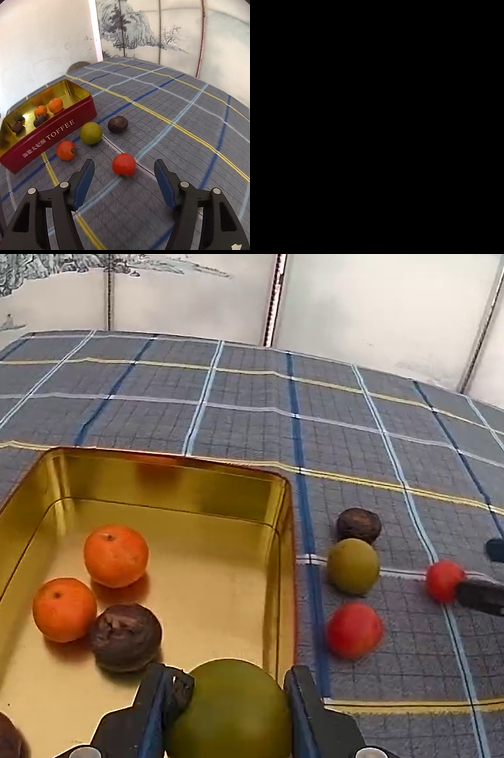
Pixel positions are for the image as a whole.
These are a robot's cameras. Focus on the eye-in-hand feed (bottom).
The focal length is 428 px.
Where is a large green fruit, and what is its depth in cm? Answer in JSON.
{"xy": [230, 726], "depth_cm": 9.6}
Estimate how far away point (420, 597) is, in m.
0.29
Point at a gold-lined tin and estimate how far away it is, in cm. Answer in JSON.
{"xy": [217, 505], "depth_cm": 30.7}
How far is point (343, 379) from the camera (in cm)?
54.3
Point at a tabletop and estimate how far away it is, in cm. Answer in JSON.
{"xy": [431, 429], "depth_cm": 47.9}
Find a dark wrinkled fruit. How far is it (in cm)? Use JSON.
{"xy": [126, 636], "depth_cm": 21.6}
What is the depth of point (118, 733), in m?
0.08
